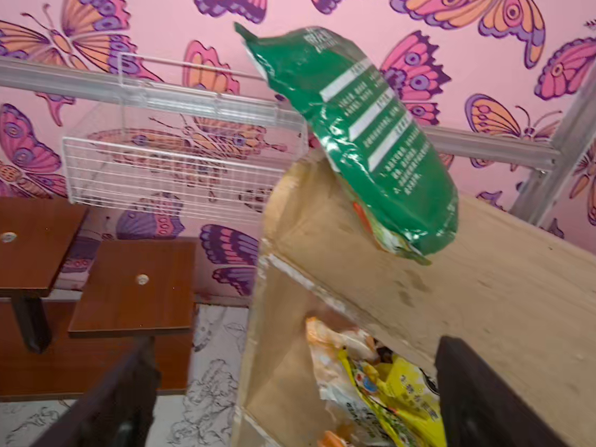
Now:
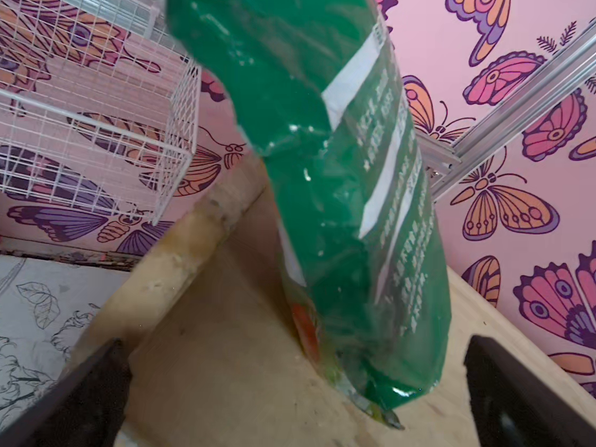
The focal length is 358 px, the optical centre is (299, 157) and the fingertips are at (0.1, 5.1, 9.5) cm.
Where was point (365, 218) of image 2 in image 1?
[351, 133]
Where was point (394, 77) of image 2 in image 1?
[374, 84]
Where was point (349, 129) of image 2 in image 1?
[335, 102]
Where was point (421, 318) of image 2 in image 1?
[415, 191]
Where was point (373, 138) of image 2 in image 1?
[351, 106]
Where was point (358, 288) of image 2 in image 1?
[356, 168]
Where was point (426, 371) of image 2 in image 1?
[427, 224]
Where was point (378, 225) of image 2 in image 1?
[360, 137]
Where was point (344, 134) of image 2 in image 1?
[333, 104]
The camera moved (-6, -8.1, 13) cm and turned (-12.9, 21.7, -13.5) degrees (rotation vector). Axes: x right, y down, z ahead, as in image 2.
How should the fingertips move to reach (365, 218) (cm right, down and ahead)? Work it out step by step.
Match in image 1: (351, 133)
Lens distortion: small
Without the rotation = (351, 133) rotated by (12.9, -21.7, 13.5) degrees = (228, 45)
Disparity in y = 45 - 218 = -173 px
Pixels from centre = 45 - 157 = -112 px
Depth = (focal length · move down - pixels from centre · move ahead) / disparity = (358 · (-8.1) - (-112) · 13) / (-173) = (-2899.8 - (-1456)) / (-173) = -1443.8 / (-173) = 8.3 cm
Right of the camera = (x - centre x) · depth / focal length = (365 - 299) · 8.3 / 358 = 1.5 cm
Down from the camera = (y - centre y) · depth / focal length = (218 - 157) · 8.3 / 358 = 1.4 cm
Offset = (right, down, depth) - fingertips = (1.5, 1.4, 8.3) - (0.1, 5.1, 9.5) = (1.4, -3.7, -1.2) cm
Between the fingers? no
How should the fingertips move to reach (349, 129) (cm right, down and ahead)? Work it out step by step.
Match in image 1: (335, 102)
Lens distortion: small
Without the rotation = (335, 102) rotated by (12.9, -21.7, 13.5) degrees = (219, 6)
Disparity in x = 219 - 349 = -130 px
Pixels from centre = 219 - 299 = -80 px
Depth = (focal length · move right - pixels from centre · move ahead) / disparity = (358 · (-6) - (-80) · 13) / (-130) = (-2148 - (-1040)) / (-130) = -1108 / (-130) = 8.5 cm
Right of the camera = (x - centre x) · depth / focal length = (349 - 299) · 8.5 / 358 = 1.2 cm
Down from the camera = (y - centre y) · depth / focal length = (129 - 157) · 8.5 / 358 = -0.7 cm
Offset = (right, down, depth) - fingertips = (1.2, -0.7, 8.5) - (0.1, 5.1, 9.5) = (1.1, -5.8, -1.0) cm
Between the fingers? no
